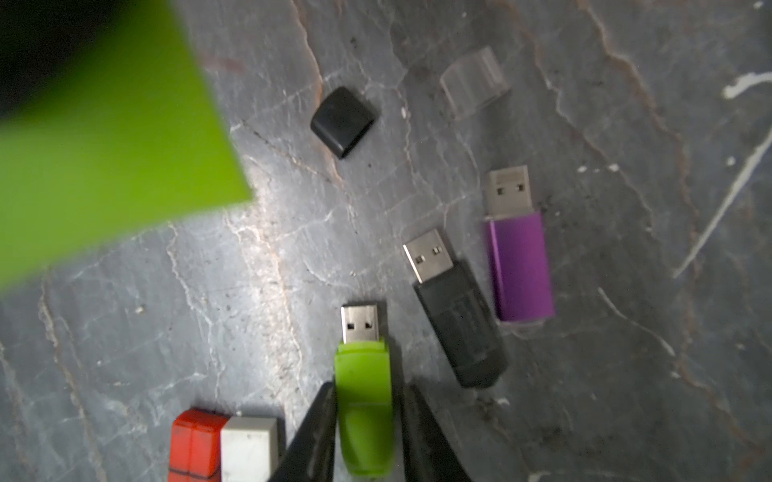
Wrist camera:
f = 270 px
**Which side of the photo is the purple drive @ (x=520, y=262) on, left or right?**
Right

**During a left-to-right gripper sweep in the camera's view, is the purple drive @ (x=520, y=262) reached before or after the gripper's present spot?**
After

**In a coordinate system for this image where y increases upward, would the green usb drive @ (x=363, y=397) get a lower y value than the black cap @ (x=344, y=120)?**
Yes

